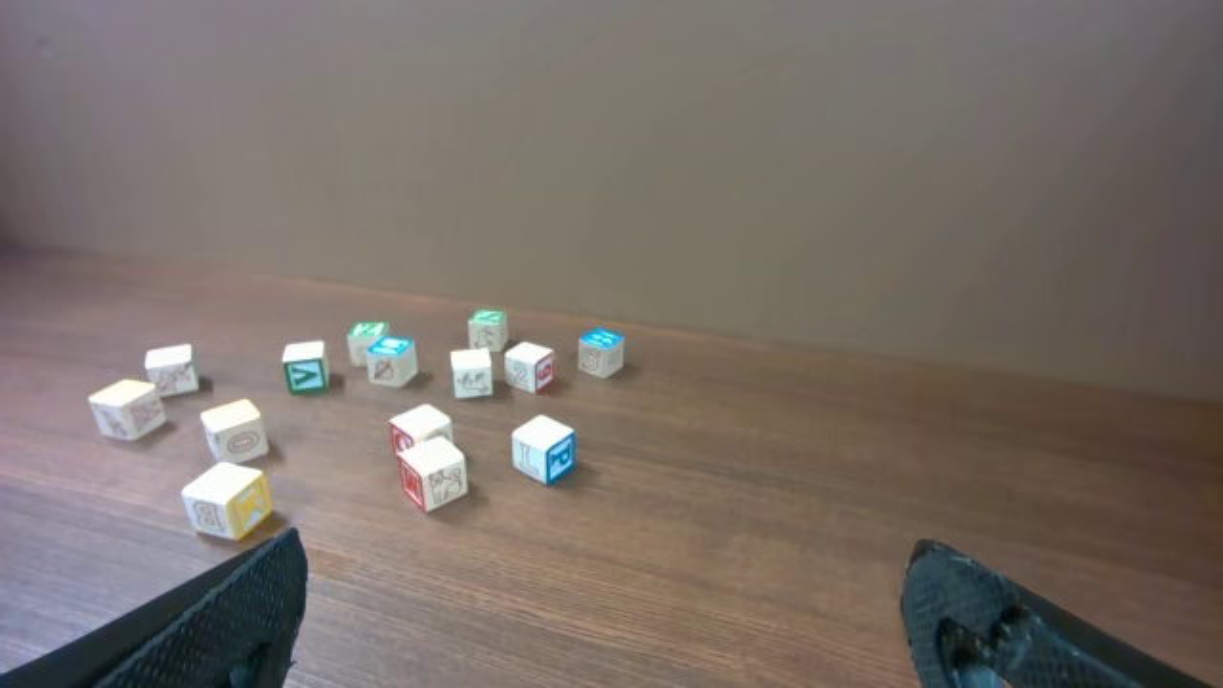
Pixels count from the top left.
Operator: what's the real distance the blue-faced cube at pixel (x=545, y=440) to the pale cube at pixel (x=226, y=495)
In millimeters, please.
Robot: 181 mm
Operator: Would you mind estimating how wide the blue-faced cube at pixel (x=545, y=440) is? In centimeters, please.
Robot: 4.5 cm
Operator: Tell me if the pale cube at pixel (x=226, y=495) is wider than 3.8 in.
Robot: No
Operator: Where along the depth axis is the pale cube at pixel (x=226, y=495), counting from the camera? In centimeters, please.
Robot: 33.8 cm
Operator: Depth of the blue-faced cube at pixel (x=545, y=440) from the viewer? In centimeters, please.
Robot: 39.7 cm
